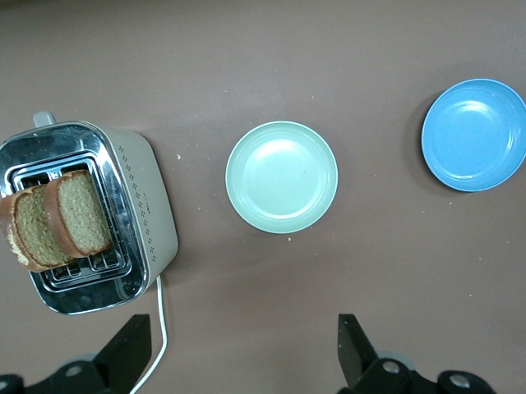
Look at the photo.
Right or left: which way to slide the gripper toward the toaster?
left
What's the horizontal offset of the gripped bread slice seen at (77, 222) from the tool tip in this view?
left: 8.6 inches
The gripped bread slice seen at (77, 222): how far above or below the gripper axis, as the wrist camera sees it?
up: 0.7 inches
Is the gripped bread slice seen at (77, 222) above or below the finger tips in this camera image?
above
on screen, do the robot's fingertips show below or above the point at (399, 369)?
above
